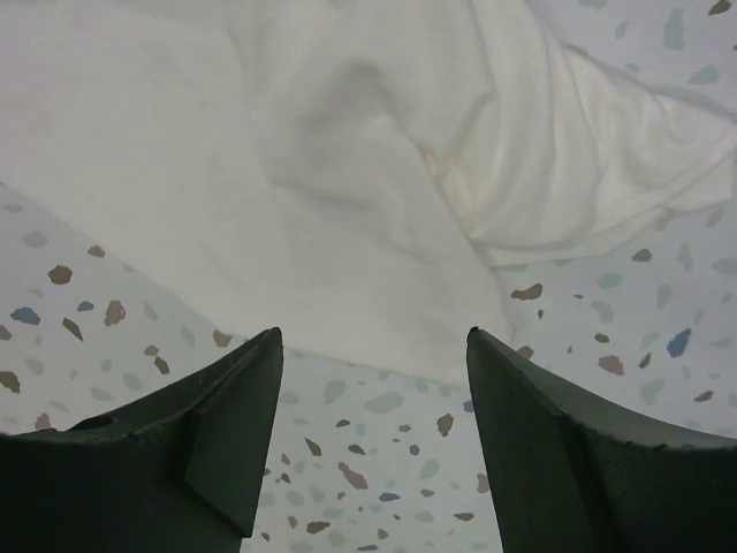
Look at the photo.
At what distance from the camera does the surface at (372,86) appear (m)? Its depth is about 0.240 m.
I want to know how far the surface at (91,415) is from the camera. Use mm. I'd say 323 mm.
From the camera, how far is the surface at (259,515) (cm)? Somewhere near 35.6 cm.
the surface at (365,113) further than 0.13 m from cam Yes.
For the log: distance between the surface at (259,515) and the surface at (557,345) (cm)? ~26.2 cm
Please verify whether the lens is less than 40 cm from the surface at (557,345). Yes.
